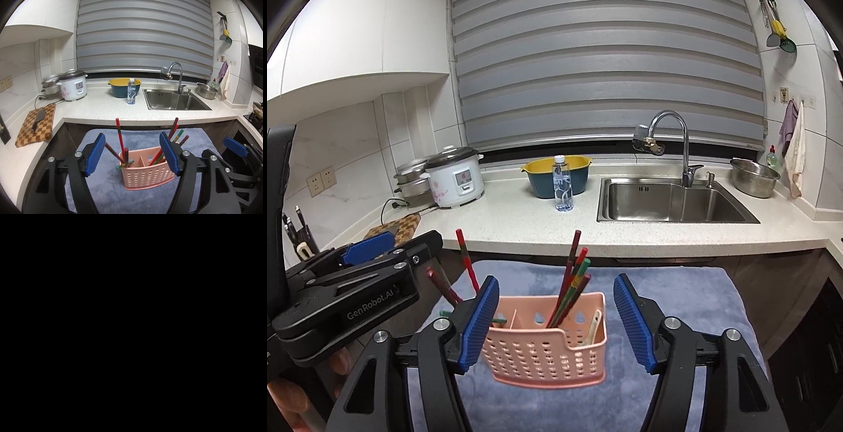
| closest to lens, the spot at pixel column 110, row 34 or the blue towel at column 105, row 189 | The blue towel at column 105, row 189. |
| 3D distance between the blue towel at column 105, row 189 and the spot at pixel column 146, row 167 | 19.4cm. |
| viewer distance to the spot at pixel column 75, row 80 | 67.6cm. |
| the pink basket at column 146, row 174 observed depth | 22.8cm. |
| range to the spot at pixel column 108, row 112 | 62.8cm. |
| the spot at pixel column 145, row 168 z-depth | 21.1cm. |
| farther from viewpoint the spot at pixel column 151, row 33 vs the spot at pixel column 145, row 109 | The spot at pixel column 151, row 33. |
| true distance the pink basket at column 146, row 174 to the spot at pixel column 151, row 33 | 113.6cm. |
